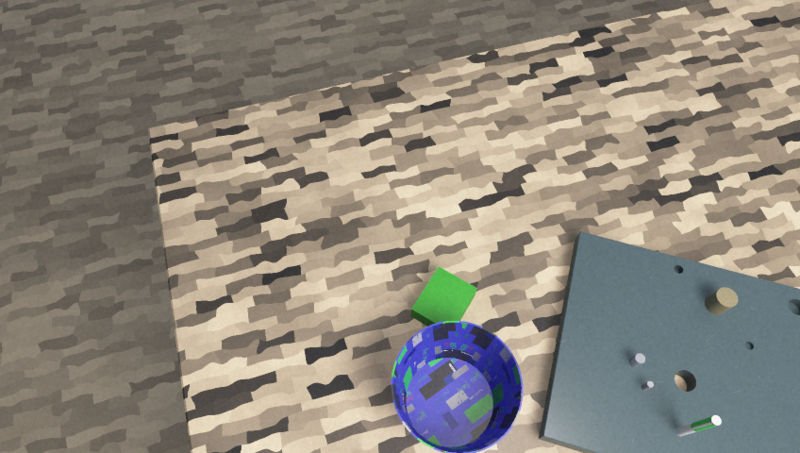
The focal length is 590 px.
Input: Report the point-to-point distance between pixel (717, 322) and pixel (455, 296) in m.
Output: 0.213
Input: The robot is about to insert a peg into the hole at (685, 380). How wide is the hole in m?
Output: 0.017
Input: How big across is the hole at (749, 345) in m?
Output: 0.007
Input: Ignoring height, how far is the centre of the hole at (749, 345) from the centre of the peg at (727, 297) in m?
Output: 0.039
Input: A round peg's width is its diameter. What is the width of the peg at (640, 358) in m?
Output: 0.008
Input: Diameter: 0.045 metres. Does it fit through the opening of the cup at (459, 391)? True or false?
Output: true
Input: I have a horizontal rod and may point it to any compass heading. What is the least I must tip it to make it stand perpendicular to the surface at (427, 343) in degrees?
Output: 9
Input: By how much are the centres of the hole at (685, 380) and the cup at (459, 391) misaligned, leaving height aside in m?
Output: 0.183
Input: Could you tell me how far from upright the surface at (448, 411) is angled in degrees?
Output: 90
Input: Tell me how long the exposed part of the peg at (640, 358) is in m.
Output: 0.014
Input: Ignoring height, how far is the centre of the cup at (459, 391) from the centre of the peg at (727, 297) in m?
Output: 0.232
